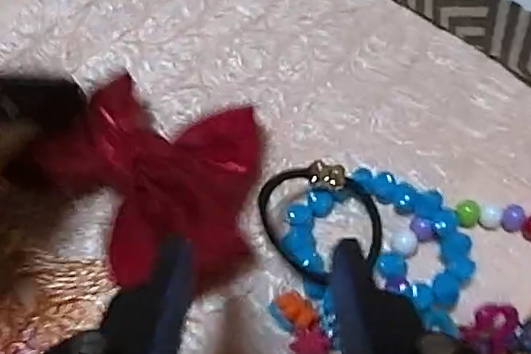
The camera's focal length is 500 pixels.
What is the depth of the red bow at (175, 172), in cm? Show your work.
True span ~ 6.7 cm
Edge pixels: (115, 216), (254, 116)
Apparent span = sqrt((254 - 115)**2 + (216 - 116)**2) = 171 px
Depth = focal length * true span / apparent span = 500 * 6.7 / 171 = 19.6 cm
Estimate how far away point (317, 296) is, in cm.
15.8
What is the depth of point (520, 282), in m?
0.149
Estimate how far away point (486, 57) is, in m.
0.215
